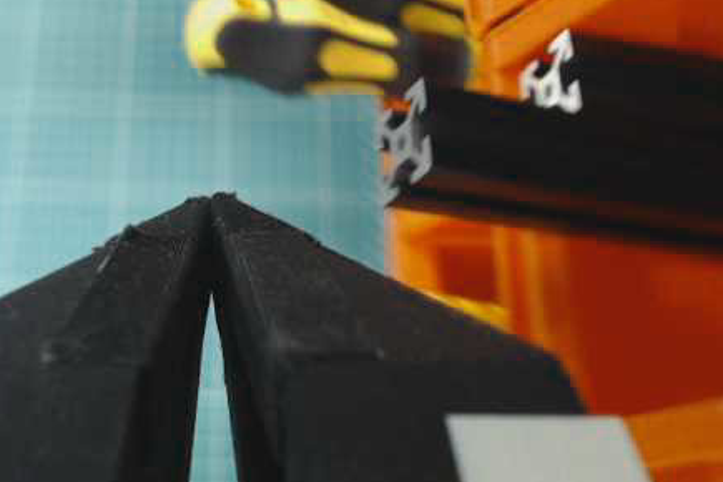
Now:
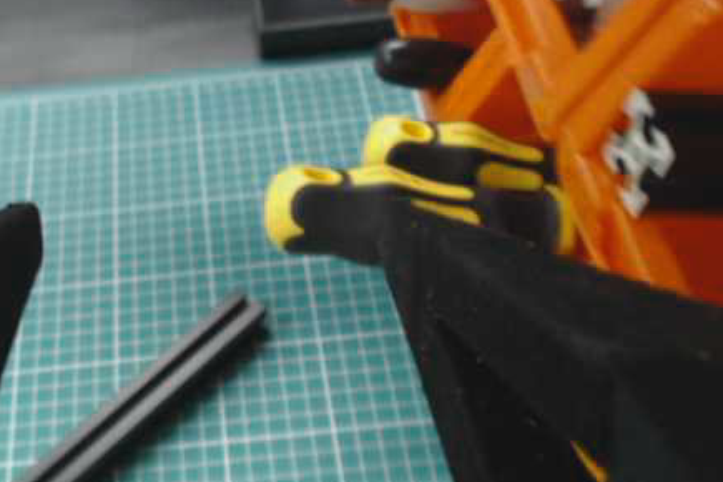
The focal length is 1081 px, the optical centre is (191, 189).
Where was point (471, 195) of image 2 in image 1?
[392, 39]
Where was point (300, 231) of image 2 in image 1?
[219, 61]
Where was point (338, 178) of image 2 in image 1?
[267, 11]
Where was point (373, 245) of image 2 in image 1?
[290, 84]
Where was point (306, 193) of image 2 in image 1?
[232, 26]
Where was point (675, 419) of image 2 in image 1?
on the gripper
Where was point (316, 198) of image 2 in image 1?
[241, 32]
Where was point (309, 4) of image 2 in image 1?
out of view
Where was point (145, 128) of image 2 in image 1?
out of view
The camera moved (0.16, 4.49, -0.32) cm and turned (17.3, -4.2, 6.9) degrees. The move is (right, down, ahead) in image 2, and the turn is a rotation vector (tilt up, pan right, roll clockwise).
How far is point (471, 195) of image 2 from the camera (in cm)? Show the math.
Match in image 1: (392, 39)
Lens distortion: small
With the camera's turn undone = (392, 39) rotated by (-17.3, 4.2, -6.9) degrees = (476, 339)
Parallax in y = 339 - 195 = 144 px
Pixels from centre = 339 - 189 = 150 px
Depth = (focal length × move down - pixels from centre × move ahead) / parallax = (1081 × 4.49 - 150 × (-0.32)) / 144 = (4853.69 - (-48)) / 144 = 4901.69 / 144 = 34.0 cm
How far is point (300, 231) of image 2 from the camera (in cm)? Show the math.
Match in image 1: (219, 61)
Lens distortion: small
With the camera's turn undone = (219, 61) rotated by (-17.3, 4.2, -6.9) degrees = (304, 382)
Parallax in y = 382 - 231 = 151 px
Pixels from centre = 382 - 189 = 193 px
Depth = (focal length × move down - pixels from centre × move ahead) / parallax = (1081 × 4.49 - 193 × (-0.32)) / 151 = (4853.69 - (-61.76)) / 151 = 4915.45 / 151 = 32.6 cm
